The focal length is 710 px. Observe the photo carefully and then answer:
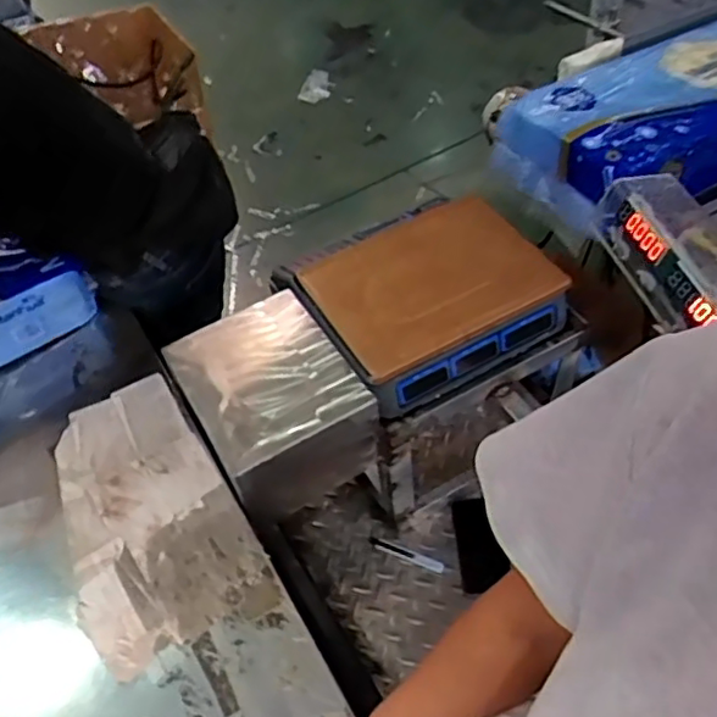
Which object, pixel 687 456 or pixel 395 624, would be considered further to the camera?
pixel 395 624

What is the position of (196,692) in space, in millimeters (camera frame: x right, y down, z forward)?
(-171, 353, 751)

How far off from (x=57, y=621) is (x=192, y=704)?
7.63 inches

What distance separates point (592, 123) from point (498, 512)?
0.679 meters

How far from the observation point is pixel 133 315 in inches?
43.99

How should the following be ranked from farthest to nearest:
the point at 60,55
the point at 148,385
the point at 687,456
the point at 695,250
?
the point at 60,55 > the point at 148,385 > the point at 695,250 > the point at 687,456

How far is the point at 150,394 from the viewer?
3.350 feet

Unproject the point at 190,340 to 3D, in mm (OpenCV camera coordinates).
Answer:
(-231, -24, 978)

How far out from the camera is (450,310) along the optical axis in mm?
961

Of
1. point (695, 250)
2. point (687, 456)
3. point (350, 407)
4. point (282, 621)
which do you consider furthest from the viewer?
point (350, 407)

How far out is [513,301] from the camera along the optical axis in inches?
37.81

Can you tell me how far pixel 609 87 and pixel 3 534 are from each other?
39.92 inches

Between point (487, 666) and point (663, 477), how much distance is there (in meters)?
0.284

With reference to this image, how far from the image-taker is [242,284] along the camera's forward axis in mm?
2388

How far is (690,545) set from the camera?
0.871ft

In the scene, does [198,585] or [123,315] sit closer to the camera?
[198,585]

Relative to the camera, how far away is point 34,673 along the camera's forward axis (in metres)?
0.779

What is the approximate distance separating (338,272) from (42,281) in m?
0.431

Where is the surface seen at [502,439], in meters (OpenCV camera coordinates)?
(0.091, 0.051, 0.449)

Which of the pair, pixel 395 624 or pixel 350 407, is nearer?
pixel 350 407

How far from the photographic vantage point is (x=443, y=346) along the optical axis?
3.036ft

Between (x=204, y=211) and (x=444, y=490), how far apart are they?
61.2 cm

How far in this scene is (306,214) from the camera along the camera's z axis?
269.1 cm
